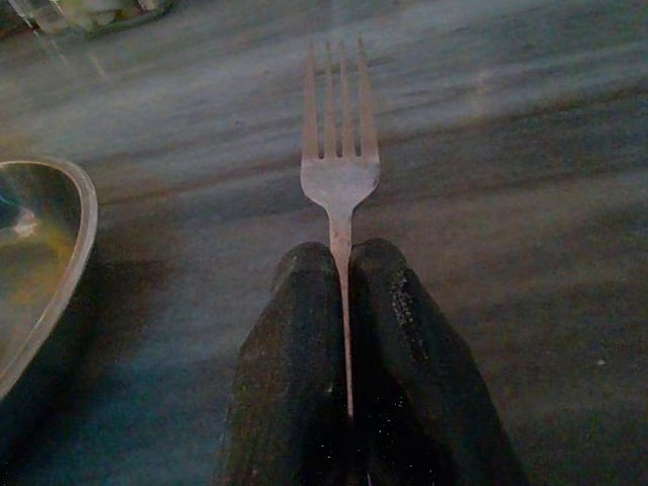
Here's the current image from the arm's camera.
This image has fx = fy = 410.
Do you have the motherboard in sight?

No

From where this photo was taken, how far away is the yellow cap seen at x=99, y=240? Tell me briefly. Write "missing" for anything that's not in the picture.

missing

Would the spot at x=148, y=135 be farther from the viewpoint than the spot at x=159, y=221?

Yes

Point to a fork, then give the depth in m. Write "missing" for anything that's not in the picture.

x=339, y=163, 0.138 metres

